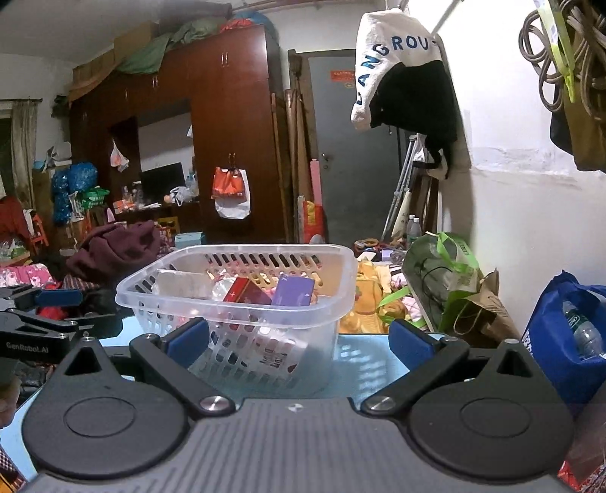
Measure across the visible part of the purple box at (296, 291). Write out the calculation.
True size ≈ 3.9 cm
Endpoints: (275, 290), (312, 292)
Size in pixels = √((312 − 275)² + (292 − 290)²) = 37 px
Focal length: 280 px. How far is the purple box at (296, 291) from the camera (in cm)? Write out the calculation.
Distance = focal length × true size / size in pixels = 280 × 3.9 / 37 = 29.5 cm
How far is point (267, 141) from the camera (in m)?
2.232
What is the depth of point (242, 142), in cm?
225.8
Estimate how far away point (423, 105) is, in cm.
99.1
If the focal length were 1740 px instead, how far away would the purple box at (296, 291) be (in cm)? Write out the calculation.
Distance = focal length × true size / size in pixels = 1740 × 3.9 / 37 = 183.4 cm
